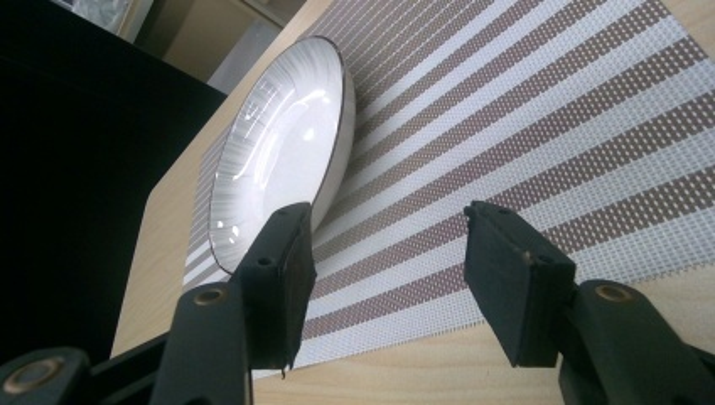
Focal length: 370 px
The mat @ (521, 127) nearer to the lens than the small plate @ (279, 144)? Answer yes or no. Yes.
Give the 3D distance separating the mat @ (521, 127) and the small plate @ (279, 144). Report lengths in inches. ~8.4 inches.
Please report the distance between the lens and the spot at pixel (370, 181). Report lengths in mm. ~228 millimeters.
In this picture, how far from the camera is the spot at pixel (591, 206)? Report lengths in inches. ~5.2 inches.
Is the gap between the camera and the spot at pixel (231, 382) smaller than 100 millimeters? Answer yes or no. Yes.
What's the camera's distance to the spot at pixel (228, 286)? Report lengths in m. ~0.072 meters.
